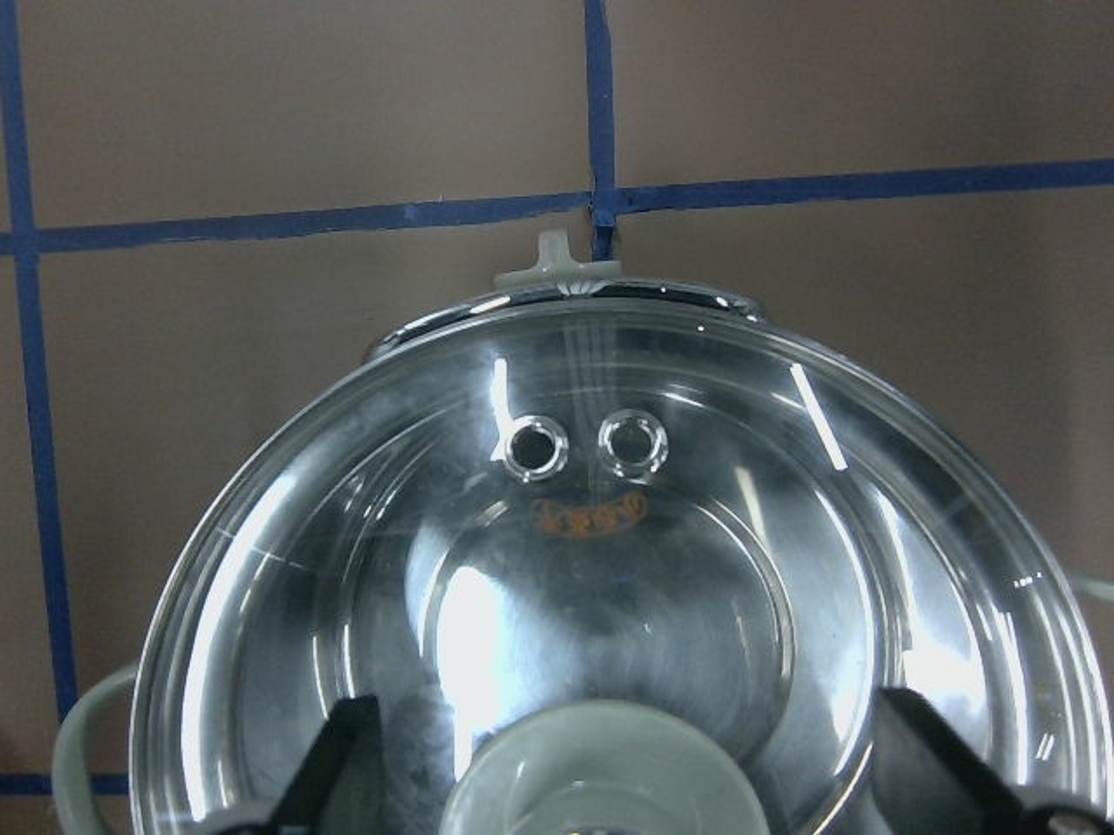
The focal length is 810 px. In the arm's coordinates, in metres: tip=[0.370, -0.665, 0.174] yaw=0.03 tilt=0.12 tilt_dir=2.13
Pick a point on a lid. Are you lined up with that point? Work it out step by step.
Lid: pixel (620, 491)
Going straight down, the gripper lands at: (617, 573)
Gap right in the image ≈ 0.002 m
Gap up in the image ≈ 0.031 m
Image right, in the arm's axes = (cos(yaw), sin(yaw)) = (cos(0.03), sin(0.03)) = (1.000, 0.030)
Image up, in the arm's axes = (-sin(yaw), cos(yaw)) = (-0.030, 1.000)
Move = gap right * image right + gap up * image up = 0.002 * (1.000, 0.030) + 0.031 * (-0.030, 1.000) = (0.001, 0.031) m
Target = tip + move = (0.370, -0.665) + (0.001, 0.031) = (0.371, -0.634) m
Length of the move = sqrt(0.001^2 + 0.031^2) = 0.031 m
Lined up (within 0.02 m)? 0.031 >= 0.02, so no
